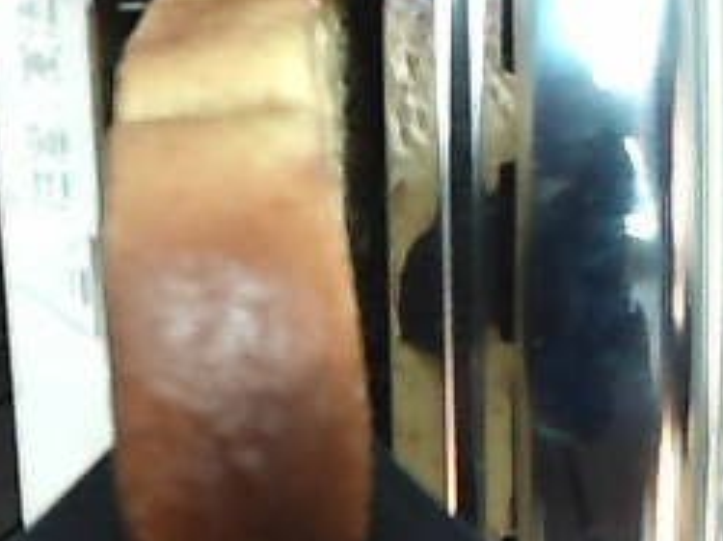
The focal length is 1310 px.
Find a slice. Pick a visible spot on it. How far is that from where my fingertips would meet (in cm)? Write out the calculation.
Where the fingertips would meet: at (243, 417), depth ≈ 13.3 cm
Slice: at (229, 322), depth ≈ 8.5 cm
Ahead = object depth − fingertip depth = 8.5 − 13.3 = -4.8 cm
Right of the fingertips ≈ -0.1 cm
Down from the fingertips ≈ -1.6 cm
Straight-line distance = √(ahead² + right² + down²) = √((-4.8)² + (-0.1)² + (-1.6)²) = 5.1 cm
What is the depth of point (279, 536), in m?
0.087
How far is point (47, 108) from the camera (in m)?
0.163
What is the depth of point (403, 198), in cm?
14.4
